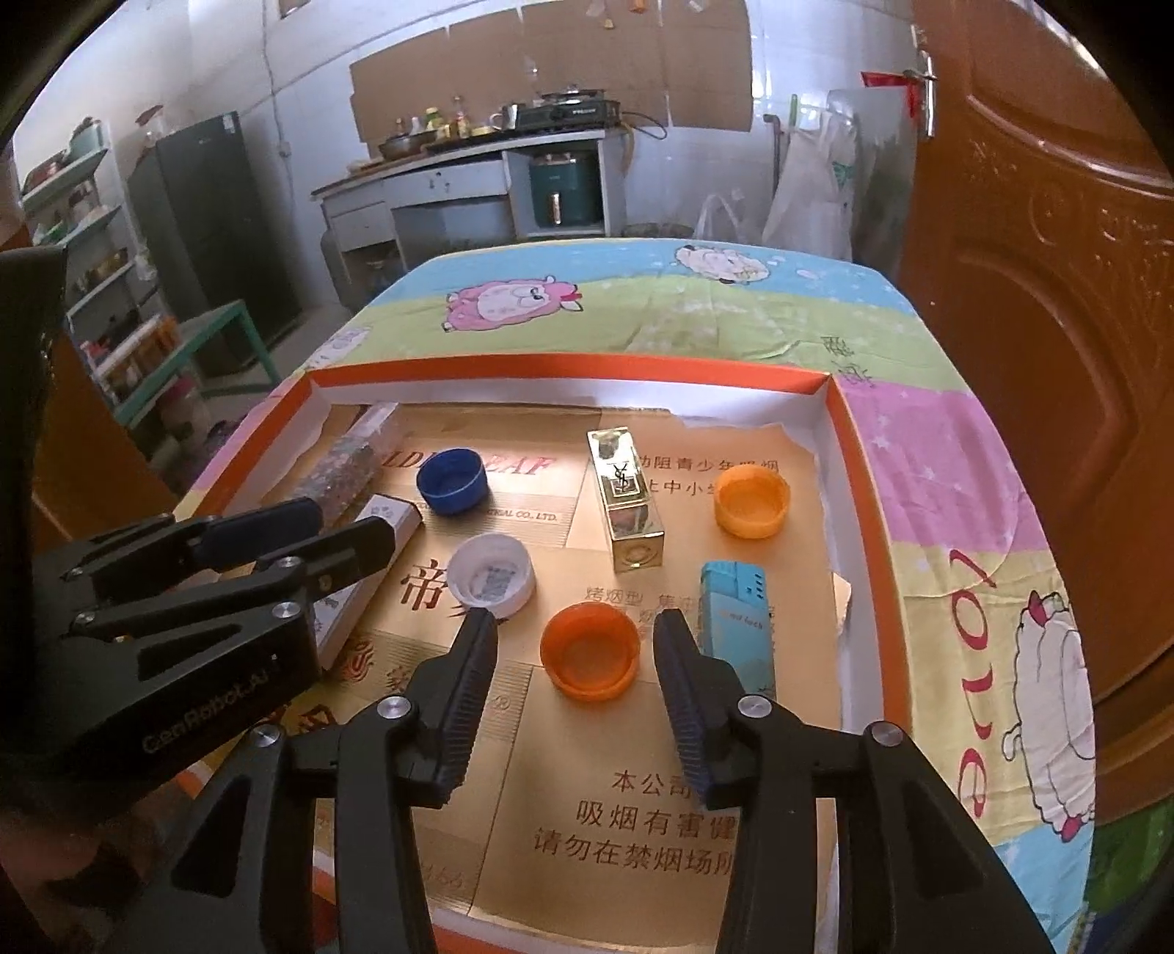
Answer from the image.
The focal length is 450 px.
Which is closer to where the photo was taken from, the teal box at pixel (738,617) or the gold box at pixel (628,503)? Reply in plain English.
In the depth comparison of the teal box at pixel (738,617) and the gold box at pixel (628,503), the closer one is the teal box.
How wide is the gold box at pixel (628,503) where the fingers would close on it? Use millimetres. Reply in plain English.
In reality, the gold box at pixel (628,503) is 17 mm wide.
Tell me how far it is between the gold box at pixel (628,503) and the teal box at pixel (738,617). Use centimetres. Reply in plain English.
The real-world distance between the gold box at pixel (628,503) and the teal box at pixel (738,617) is approximately 5.5 cm.
